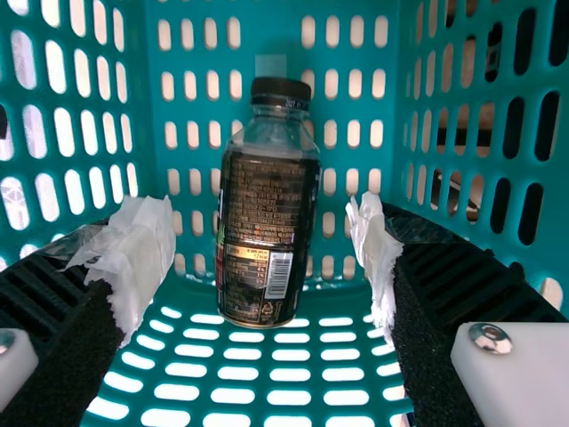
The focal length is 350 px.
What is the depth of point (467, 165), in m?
0.179
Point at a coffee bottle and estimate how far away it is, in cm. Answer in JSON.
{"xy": [266, 223], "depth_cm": 21.7}
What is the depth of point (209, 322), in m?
0.273
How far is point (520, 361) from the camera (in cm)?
6.2
